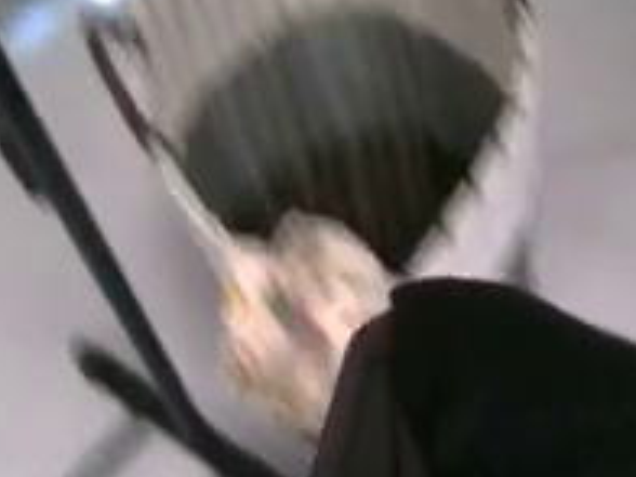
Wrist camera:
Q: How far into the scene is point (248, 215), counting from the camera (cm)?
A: Around 119.1 cm.
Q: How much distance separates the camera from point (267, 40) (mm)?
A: Around 1135 mm.
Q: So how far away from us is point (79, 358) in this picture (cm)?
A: Around 125.0 cm.
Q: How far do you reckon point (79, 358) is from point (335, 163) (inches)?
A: Around 14.9 in.
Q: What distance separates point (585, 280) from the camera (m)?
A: Around 1.236 m.
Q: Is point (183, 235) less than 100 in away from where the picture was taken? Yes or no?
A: Yes.
